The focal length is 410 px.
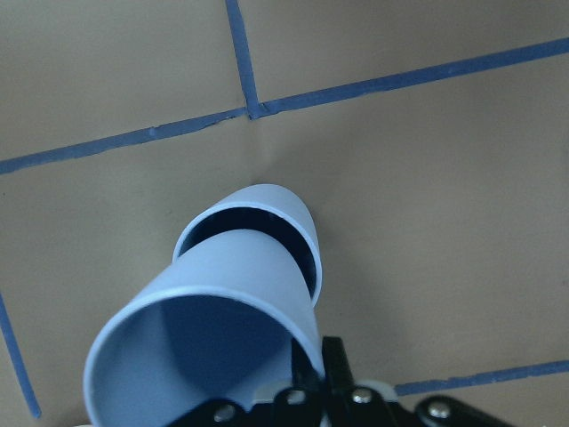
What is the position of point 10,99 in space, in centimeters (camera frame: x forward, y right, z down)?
(31.0, -21.3, -8.5)

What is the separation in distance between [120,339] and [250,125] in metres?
0.191

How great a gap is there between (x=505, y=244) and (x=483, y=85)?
0.381 ft

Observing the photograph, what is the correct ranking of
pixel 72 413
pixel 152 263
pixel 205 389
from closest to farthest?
1. pixel 205 389
2. pixel 152 263
3. pixel 72 413

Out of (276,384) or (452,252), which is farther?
(452,252)

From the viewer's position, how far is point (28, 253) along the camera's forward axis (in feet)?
1.086

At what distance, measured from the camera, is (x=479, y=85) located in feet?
0.941

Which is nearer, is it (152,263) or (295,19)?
(295,19)

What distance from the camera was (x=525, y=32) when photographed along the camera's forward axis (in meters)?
0.279

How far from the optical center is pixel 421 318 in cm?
31.8

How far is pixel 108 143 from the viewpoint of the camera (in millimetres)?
311

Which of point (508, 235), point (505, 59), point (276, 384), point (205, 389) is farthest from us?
point (508, 235)

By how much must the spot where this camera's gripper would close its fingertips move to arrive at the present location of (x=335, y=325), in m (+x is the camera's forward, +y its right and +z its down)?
(0.165, 0.025, 0.030)

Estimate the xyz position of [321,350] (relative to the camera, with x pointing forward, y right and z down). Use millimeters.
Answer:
(143, 11, 49)

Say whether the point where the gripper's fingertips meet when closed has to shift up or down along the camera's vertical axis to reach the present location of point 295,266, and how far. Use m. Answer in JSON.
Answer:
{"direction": "up", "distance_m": 0.033}

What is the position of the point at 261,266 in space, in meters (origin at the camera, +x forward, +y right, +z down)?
(0.160, -0.011, 0.022)

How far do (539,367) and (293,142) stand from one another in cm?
25.9

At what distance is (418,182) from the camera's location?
301mm

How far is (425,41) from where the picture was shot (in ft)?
0.933

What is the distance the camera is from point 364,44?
0.287 m

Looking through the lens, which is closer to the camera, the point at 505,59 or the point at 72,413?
the point at 505,59

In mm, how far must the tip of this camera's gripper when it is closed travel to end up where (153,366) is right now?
66

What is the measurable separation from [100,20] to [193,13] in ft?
0.227

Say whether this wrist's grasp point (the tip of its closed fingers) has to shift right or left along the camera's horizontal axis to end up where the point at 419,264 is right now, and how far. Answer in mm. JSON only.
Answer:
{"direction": "right", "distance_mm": 87}

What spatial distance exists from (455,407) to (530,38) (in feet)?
0.888

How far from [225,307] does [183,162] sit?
13.4 cm

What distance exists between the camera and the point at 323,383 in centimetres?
12.4
